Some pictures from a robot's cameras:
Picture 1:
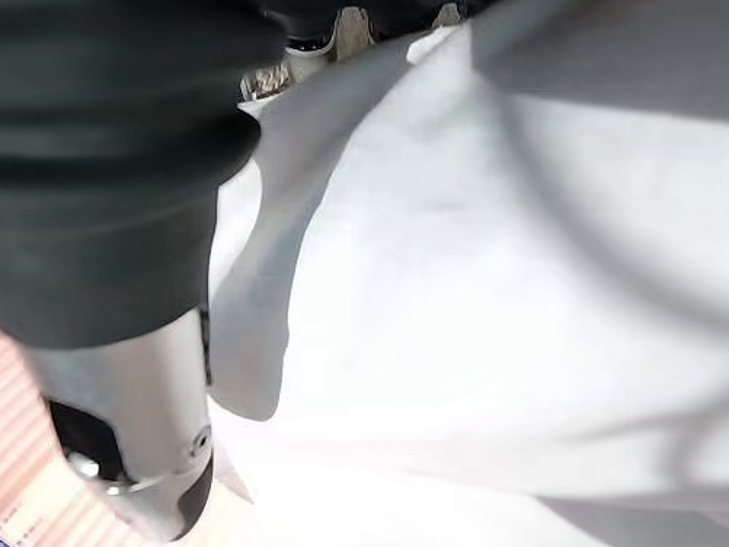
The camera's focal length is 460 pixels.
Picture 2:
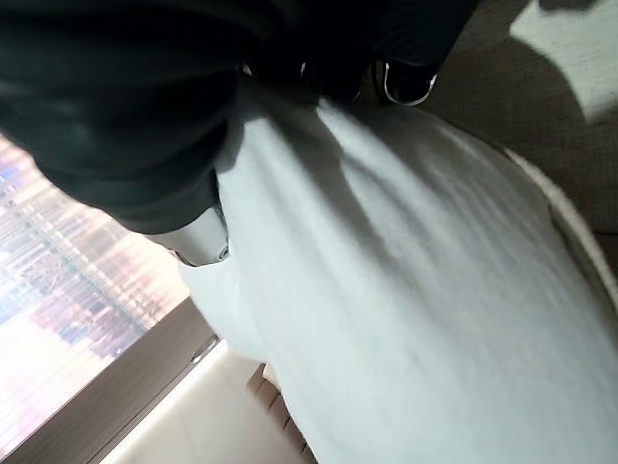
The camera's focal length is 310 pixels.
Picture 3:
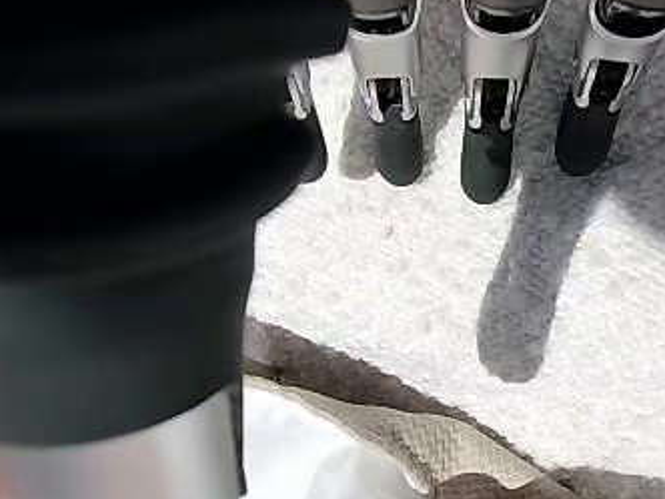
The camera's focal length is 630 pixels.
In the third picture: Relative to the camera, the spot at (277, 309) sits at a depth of 263 mm.
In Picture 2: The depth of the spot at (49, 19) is 77 mm.
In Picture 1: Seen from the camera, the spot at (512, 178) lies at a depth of 85 mm.
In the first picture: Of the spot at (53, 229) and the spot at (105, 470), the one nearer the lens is the spot at (53, 229).
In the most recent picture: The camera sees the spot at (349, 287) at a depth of 230 mm.
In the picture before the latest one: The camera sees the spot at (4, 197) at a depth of 834 mm.
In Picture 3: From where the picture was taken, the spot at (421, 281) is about 206 mm away.
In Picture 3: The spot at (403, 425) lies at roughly 211 mm from the camera.
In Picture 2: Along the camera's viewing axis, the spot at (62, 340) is 892 mm out.
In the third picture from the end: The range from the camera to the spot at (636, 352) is 82 mm.
